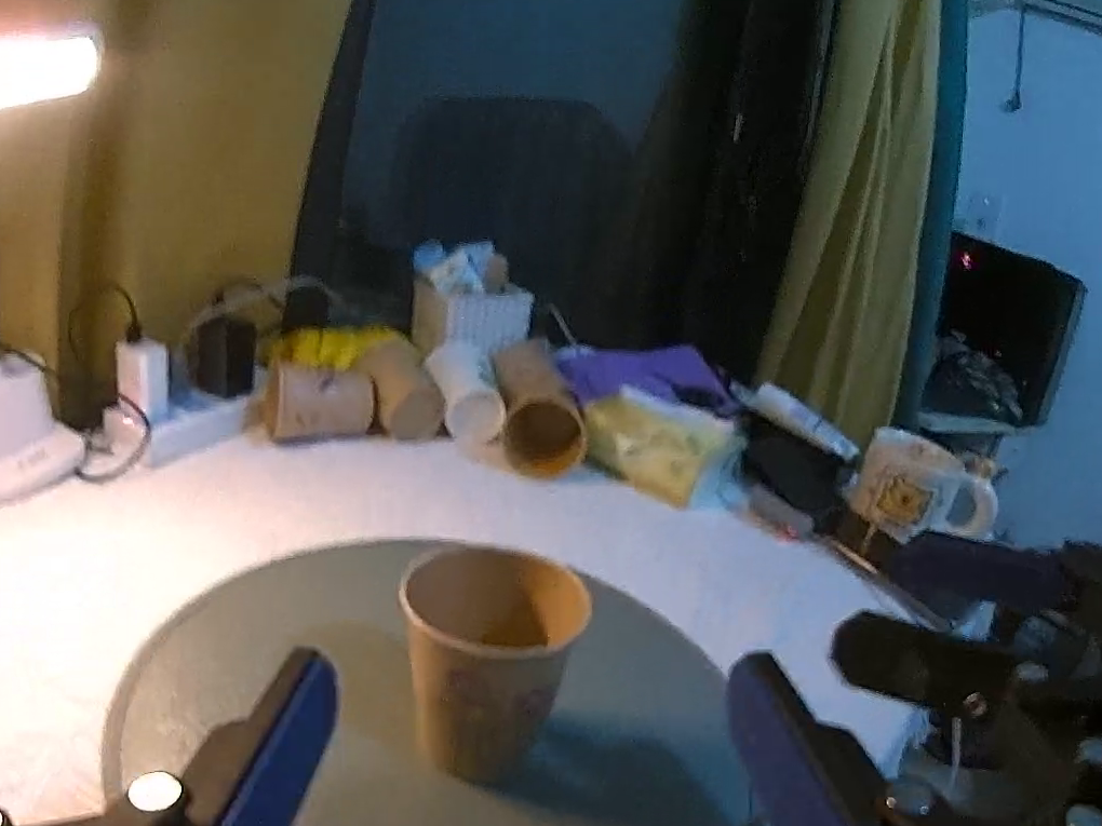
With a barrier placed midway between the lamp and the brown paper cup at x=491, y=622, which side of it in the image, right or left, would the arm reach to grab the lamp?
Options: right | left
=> left
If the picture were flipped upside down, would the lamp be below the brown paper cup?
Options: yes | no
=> yes
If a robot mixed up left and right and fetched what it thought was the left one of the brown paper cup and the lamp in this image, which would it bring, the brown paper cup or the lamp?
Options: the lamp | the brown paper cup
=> the brown paper cup
